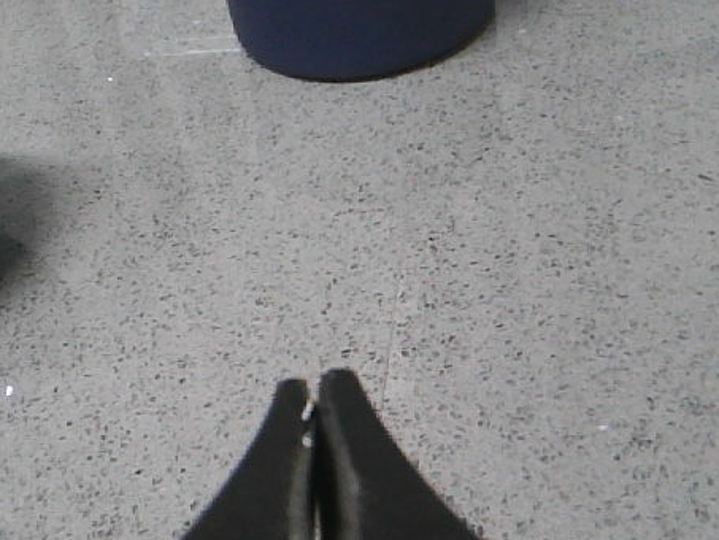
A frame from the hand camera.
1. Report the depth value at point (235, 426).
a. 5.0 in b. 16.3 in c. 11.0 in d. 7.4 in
c
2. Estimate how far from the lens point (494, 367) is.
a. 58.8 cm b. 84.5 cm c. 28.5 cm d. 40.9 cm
c
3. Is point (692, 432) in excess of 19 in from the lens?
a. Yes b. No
b
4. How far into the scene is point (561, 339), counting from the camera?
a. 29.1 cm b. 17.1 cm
a
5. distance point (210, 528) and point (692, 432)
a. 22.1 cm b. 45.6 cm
a
